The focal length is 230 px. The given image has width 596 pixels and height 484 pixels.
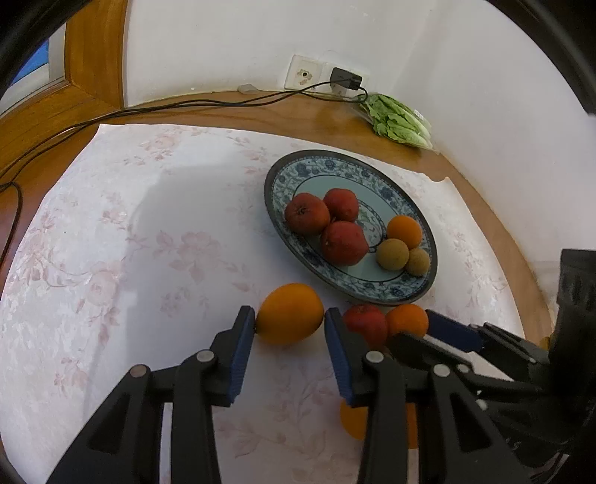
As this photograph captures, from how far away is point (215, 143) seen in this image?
22.7 centimetres

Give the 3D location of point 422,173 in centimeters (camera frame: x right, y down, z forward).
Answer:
(24.5, -14.7, 34.3)

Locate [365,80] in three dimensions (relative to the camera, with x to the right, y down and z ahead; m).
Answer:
(0.219, -0.489, 0.476)

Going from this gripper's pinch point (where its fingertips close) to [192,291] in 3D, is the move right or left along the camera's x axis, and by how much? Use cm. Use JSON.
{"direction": "left", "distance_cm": 5.8}

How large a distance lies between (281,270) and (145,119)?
297 mm

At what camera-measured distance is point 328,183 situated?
0.216 metres

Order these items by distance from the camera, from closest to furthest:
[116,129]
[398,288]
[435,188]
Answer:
[398,288] < [116,129] < [435,188]

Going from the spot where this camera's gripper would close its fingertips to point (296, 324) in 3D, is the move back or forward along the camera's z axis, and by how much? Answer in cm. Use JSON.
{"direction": "back", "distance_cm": 2.1}

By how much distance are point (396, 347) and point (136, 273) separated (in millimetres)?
167

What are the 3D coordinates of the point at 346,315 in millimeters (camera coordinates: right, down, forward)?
(35, 36, 130)

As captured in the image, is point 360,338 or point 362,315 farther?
point 362,315

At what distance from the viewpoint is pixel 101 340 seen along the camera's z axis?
93mm

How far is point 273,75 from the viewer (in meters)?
0.366

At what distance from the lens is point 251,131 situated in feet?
0.862

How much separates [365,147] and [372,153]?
0.68 inches

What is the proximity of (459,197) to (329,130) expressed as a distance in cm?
26.5

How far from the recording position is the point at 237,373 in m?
0.075

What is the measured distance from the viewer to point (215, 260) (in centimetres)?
14.4

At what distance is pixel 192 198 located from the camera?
16.8cm

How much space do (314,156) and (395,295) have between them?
0.156 meters

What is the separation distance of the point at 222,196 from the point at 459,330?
0.692 ft

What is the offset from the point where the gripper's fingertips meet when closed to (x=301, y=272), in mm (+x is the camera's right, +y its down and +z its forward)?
(9, -22, 27)

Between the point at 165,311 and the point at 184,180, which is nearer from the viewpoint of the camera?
the point at 165,311

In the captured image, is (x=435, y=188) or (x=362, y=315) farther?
(x=435, y=188)

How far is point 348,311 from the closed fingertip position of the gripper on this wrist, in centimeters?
3.7

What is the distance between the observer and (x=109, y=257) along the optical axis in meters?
0.120

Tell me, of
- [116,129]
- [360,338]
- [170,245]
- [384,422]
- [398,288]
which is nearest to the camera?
[384,422]
